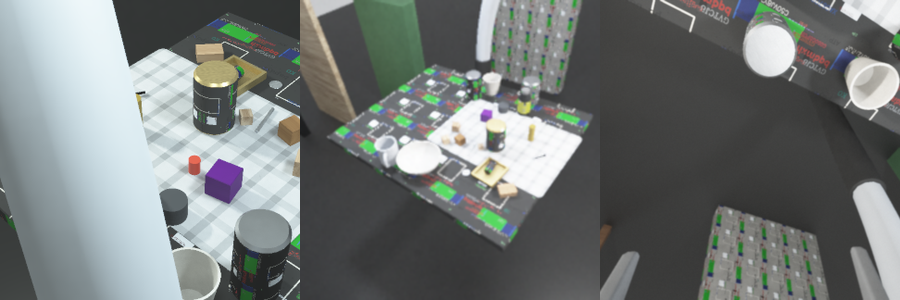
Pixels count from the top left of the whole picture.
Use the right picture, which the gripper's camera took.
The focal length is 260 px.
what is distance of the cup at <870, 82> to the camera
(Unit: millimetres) 461 millimetres from the camera.
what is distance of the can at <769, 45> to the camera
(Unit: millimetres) 341 millimetres from the camera.
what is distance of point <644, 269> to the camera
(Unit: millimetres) 2351 millimetres from the camera.
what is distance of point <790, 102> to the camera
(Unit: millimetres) 1384 millimetres from the camera.
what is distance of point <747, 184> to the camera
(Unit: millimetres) 1732 millimetres from the camera.
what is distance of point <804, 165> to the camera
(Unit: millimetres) 1626 millimetres from the camera.
